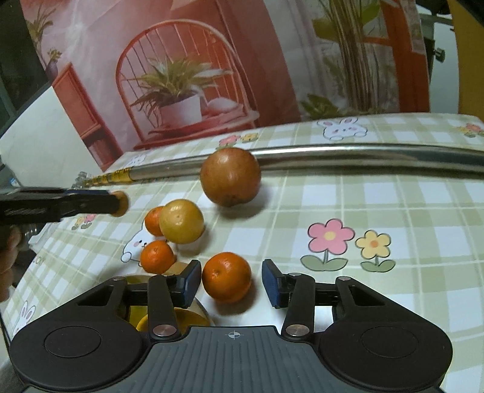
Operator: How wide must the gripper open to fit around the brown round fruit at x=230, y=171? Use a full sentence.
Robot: Width-wise, the brown round fruit at x=230, y=171 comes in at 6.5cm.
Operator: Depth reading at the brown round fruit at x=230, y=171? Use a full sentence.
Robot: Looking through the camera, the brown round fruit at x=230, y=171 is about 22.4cm away.
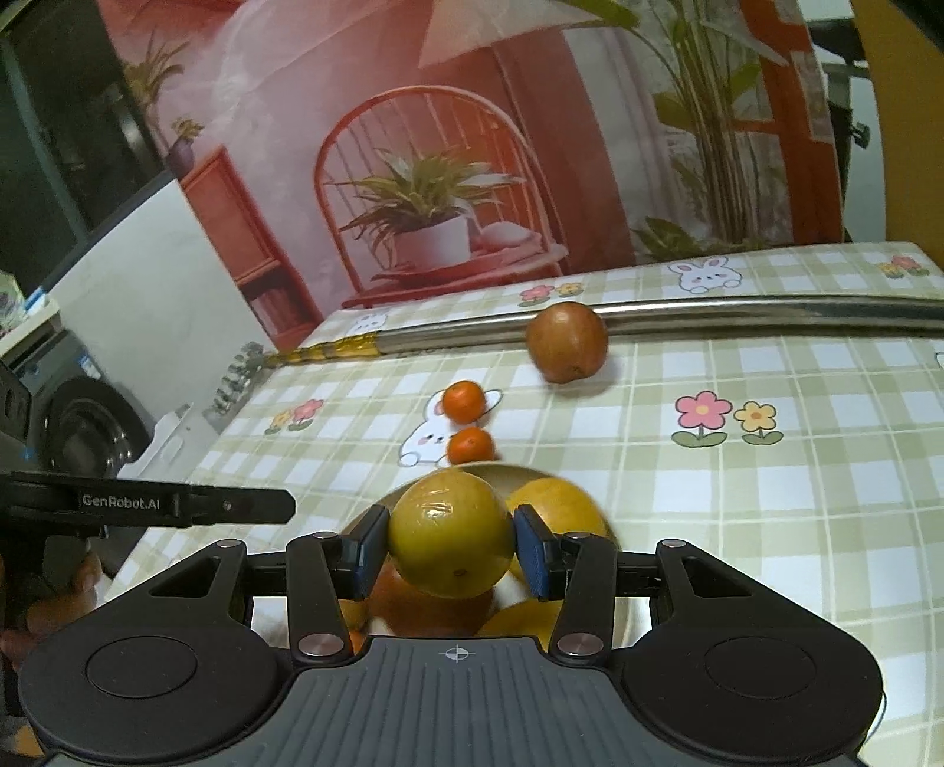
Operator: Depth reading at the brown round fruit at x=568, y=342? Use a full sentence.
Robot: Looking through the camera, the brown round fruit at x=568, y=342 is about 32.7cm away.
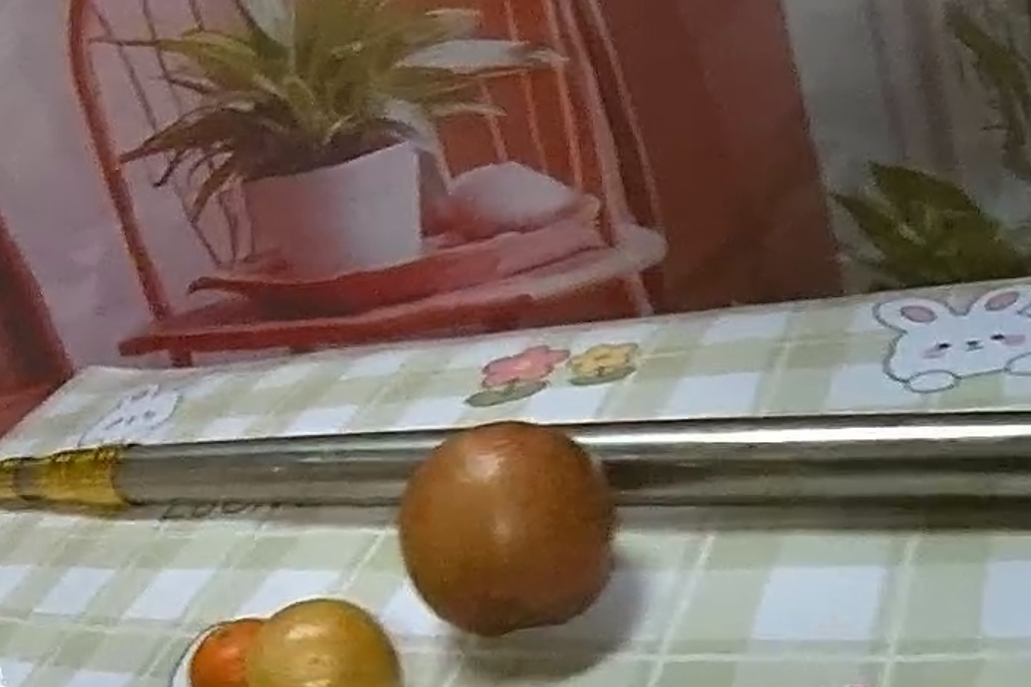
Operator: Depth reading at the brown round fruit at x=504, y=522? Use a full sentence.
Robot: Looking through the camera, the brown round fruit at x=504, y=522 is about 31.3cm away.
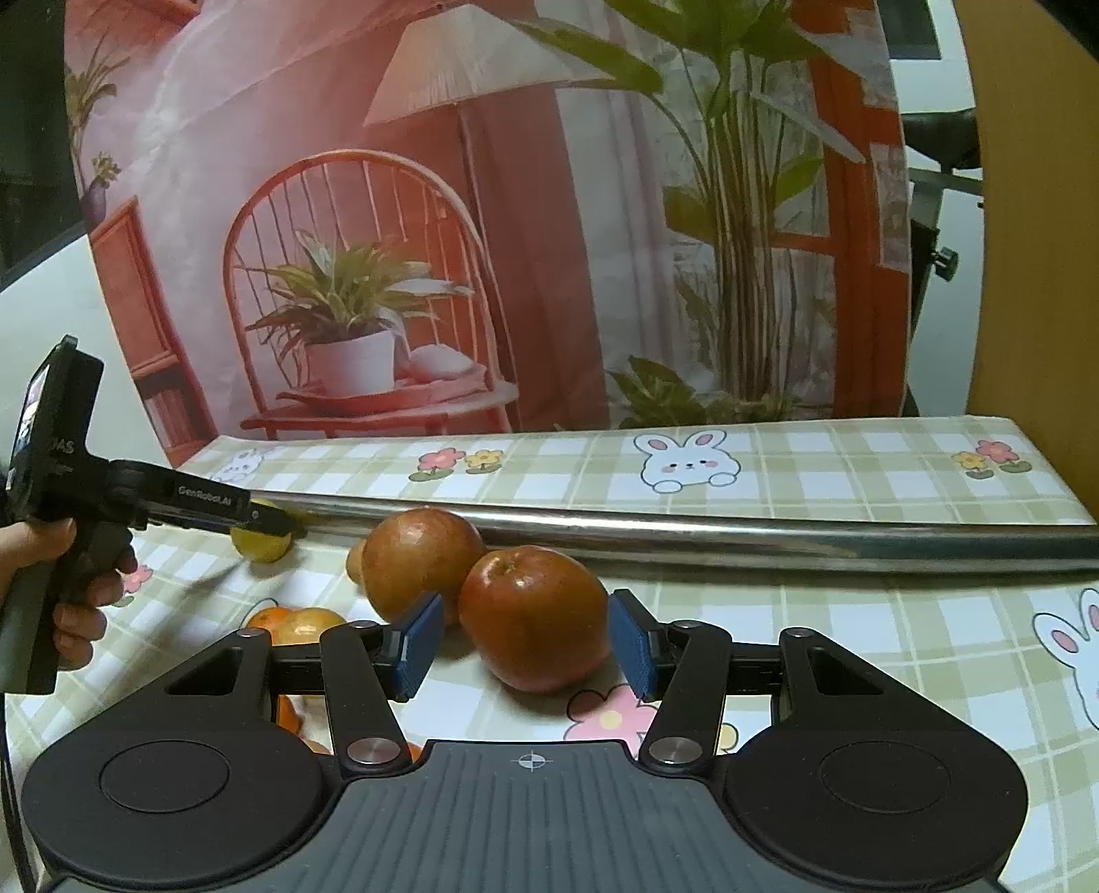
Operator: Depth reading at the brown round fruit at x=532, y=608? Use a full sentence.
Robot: Looking through the camera, the brown round fruit at x=532, y=608 is about 20.1cm away.
